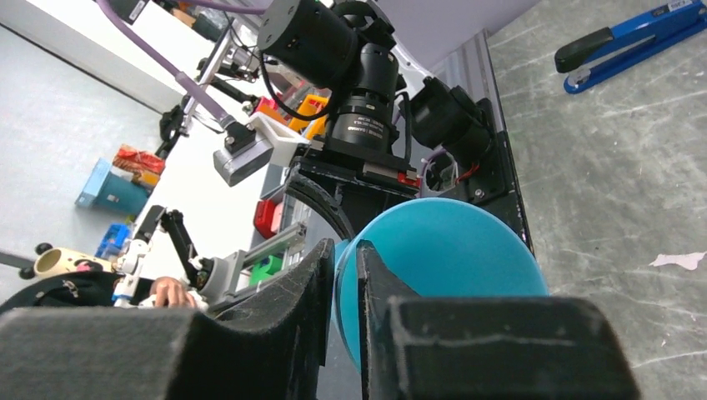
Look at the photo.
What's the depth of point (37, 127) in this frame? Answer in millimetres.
2458
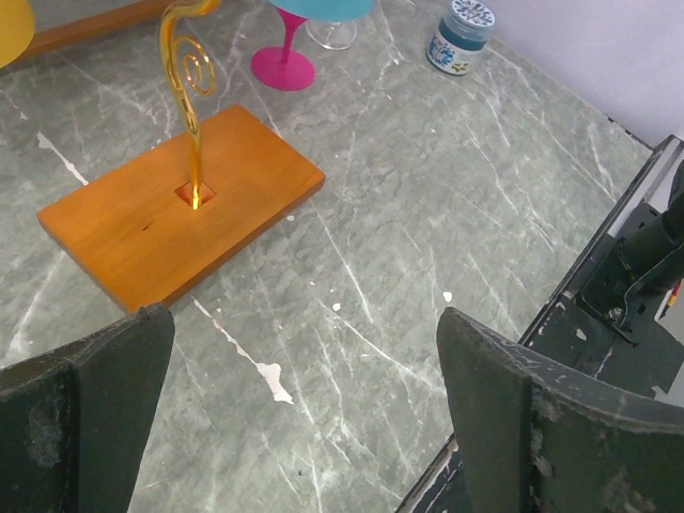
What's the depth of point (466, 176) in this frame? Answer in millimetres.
513
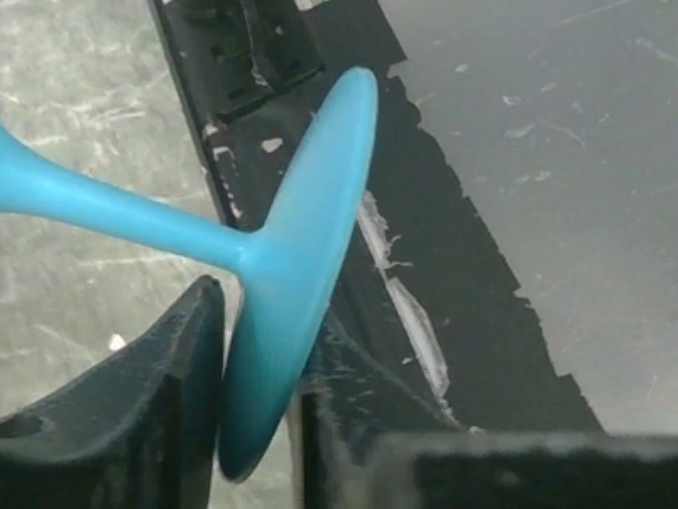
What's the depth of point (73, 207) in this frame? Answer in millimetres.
117
